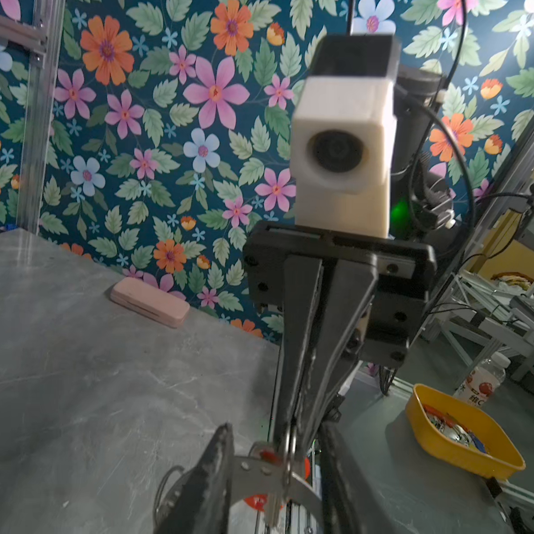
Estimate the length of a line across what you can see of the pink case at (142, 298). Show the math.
True span ~ 16.8 cm
Edges: (115, 285), (185, 318)
Apparent span = sqrt((185 - 115)**2 + (318 - 285)**2) = 77 px
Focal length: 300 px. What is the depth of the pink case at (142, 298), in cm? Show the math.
Distance = focal length * true span / apparent span = 300 * 16.8 / 77 = 65.5 cm
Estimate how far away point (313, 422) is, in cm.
11.9
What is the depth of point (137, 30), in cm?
62.7
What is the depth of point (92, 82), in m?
0.669
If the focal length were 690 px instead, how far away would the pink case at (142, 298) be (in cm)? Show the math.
Distance = focal length * true span / apparent span = 690 * 16.8 / 77 = 150.5 cm
